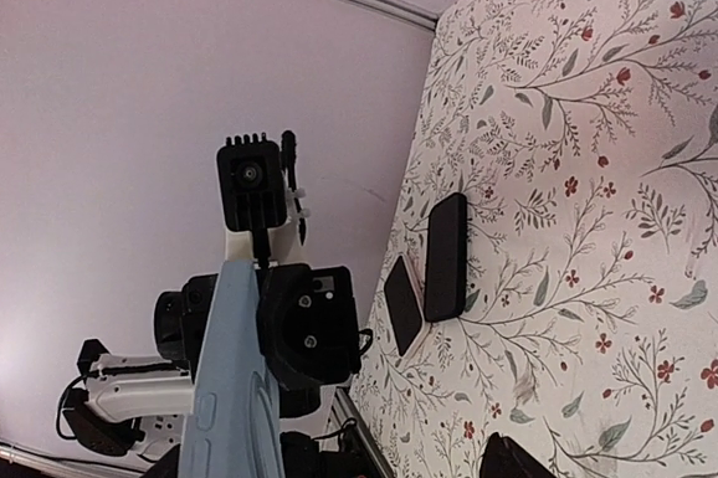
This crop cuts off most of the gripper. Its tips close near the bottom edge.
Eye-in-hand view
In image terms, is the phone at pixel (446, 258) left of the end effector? no
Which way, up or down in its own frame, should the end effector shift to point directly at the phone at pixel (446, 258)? down
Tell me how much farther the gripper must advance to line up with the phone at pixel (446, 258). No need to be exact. about 15 in
